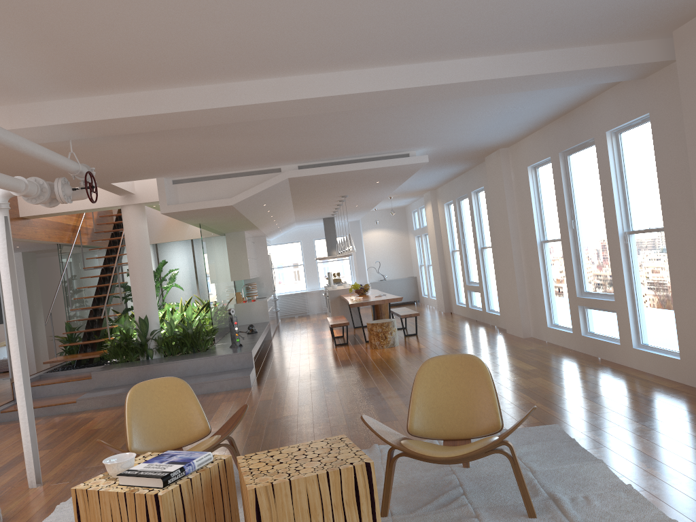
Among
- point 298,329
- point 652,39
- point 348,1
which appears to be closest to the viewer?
point 348,1

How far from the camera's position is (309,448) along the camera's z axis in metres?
2.92

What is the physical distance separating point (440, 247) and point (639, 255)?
7.58m

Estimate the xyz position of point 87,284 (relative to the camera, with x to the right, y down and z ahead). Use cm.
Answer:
(-476, 43, 1100)

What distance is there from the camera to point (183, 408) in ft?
13.8

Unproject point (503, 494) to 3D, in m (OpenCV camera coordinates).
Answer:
(0.86, 1.29, 3.34)

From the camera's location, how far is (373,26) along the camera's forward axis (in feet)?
12.1

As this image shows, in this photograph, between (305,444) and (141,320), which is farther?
(141,320)

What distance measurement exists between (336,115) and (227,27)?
82.0 inches

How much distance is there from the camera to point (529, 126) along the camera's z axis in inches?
279

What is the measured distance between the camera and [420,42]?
4.07m

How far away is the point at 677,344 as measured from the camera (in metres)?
5.29

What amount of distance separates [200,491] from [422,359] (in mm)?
5353

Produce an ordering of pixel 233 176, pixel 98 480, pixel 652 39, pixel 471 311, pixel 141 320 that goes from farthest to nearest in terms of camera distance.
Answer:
pixel 471 311
pixel 141 320
pixel 233 176
pixel 652 39
pixel 98 480

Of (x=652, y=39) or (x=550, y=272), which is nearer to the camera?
(x=652, y=39)

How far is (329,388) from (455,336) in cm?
340

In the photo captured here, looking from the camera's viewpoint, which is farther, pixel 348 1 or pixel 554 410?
pixel 554 410

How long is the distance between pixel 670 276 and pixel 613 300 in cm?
112

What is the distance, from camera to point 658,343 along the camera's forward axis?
5.58m

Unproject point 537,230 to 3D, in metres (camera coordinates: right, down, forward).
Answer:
(2.49, -0.40, 7.94)

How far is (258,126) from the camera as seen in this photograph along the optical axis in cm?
544

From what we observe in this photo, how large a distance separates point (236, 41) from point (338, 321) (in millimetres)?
7208

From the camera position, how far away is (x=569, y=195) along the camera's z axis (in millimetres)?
6950
